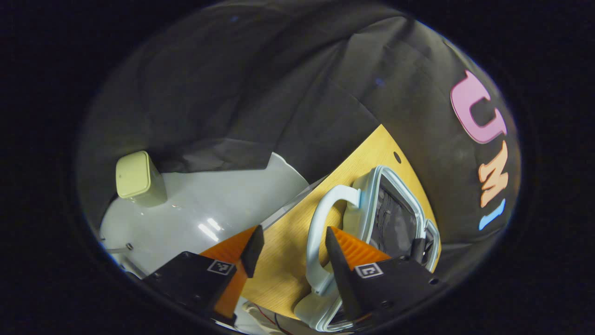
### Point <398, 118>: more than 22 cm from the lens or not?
yes

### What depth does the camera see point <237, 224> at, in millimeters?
691 mm

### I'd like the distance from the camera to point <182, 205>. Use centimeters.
56.8 cm

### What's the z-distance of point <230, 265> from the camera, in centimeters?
6.2 cm

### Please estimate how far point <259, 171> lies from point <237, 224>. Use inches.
15.2 in

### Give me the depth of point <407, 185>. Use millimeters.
443 mm

